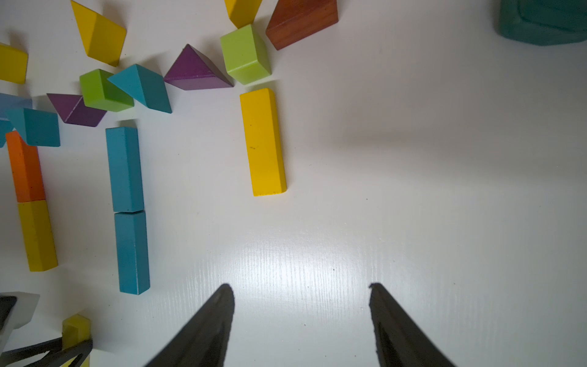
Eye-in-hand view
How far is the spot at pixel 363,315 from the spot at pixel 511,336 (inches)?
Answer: approximately 4.6 in
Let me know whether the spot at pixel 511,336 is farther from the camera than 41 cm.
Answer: nope
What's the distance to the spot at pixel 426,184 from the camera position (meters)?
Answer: approximately 0.175 m
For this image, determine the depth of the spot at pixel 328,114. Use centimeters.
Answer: approximately 18.9 cm
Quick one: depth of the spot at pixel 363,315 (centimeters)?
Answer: approximately 19.5 cm
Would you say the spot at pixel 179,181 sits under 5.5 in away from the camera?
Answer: nope
